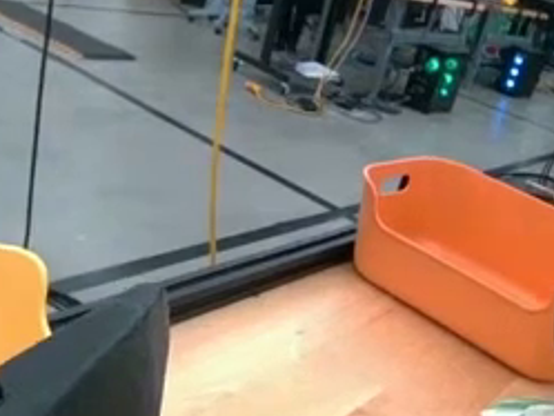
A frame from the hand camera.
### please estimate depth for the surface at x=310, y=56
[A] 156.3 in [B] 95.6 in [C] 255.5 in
A

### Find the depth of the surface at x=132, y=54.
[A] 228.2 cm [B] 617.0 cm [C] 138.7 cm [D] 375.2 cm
D

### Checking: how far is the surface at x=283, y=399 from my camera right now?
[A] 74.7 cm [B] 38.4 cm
B

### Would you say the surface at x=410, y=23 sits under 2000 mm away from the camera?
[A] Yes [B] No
B

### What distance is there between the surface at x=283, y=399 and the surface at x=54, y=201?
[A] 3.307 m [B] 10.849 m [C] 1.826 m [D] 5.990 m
C

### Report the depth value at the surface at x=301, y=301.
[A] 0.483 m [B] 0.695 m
A

